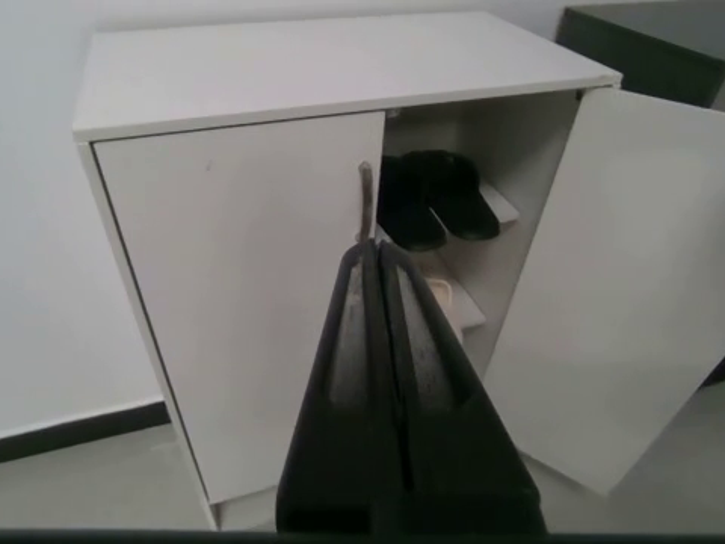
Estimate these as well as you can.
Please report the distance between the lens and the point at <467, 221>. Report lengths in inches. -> 24.6 inches
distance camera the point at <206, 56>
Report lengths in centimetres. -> 46.6 centimetres
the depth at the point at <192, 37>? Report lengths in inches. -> 20.5 inches
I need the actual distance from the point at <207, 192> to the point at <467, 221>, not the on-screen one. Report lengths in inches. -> 13.4 inches
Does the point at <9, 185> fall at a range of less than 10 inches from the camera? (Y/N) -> N
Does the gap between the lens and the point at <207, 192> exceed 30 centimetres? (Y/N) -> Y
